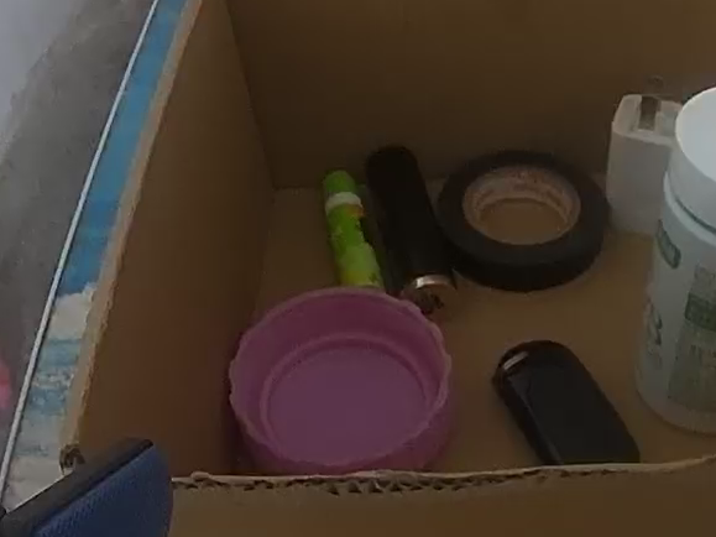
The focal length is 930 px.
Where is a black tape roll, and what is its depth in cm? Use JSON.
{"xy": [526, 219], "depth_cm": 35.5}
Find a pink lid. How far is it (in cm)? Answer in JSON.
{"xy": [341, 380], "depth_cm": 30.1}
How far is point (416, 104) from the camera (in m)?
0.352
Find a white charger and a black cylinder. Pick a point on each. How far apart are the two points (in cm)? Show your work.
White charger: pixel (637, 162), depth ≈ 33.4 cm
Black cylinder: pixel (407, 224), depth ≈ 34.2 cm
Gap across the image ≈ 8.7 cm
Depth gap = 34.2 − 33.4 = 0.8 cm
Distance = √(gap across the image² + depth gap²) = √(8.7² + 0.8²) = 8.7 cm
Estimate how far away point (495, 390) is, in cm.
30.8
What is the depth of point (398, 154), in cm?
36.3
